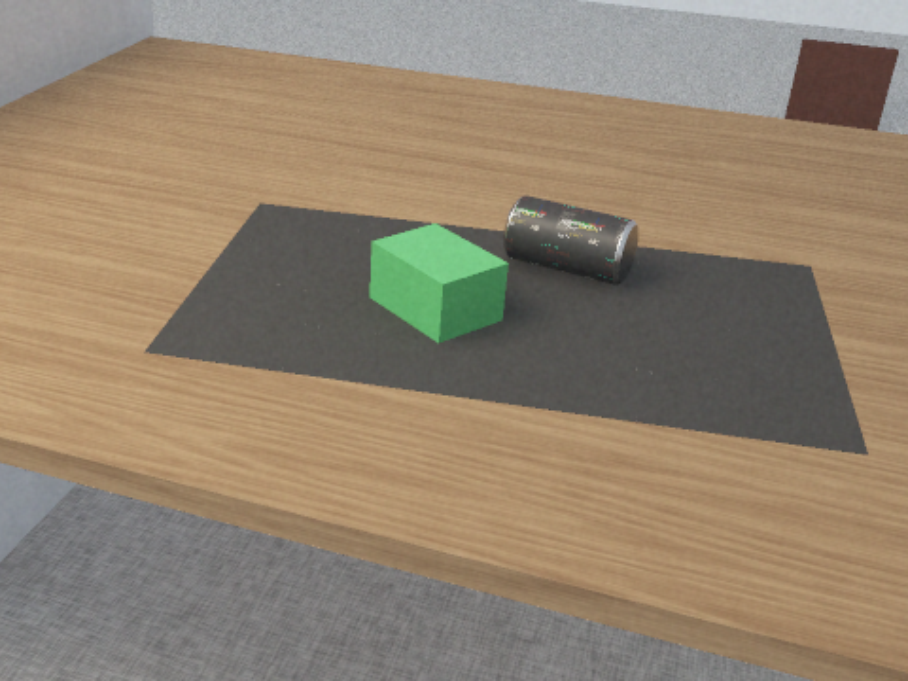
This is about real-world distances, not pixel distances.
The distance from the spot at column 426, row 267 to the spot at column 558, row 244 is 0.170 metres.
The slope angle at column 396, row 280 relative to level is 90°.
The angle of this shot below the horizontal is 30°.
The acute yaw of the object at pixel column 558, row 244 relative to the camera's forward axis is 67°.
